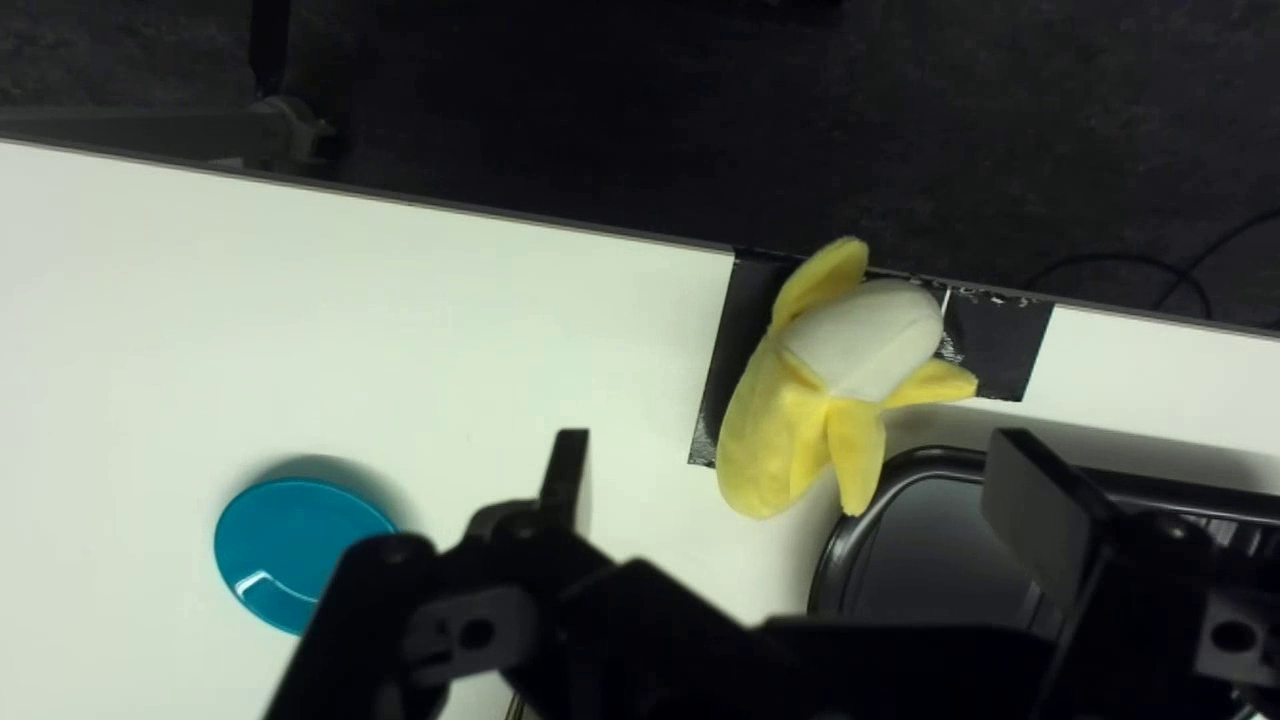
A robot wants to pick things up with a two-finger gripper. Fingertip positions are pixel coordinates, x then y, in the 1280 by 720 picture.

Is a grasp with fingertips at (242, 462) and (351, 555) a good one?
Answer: Yes

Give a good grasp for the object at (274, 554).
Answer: [[220, 481], [346, 568]]

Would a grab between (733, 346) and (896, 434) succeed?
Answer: Yes

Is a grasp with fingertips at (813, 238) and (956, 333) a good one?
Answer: No

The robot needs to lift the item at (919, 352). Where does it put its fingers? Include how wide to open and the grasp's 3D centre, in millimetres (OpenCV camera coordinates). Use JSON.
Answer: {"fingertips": [[724, 353], [899, 420]], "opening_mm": 82, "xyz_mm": [73, 10, 310]}

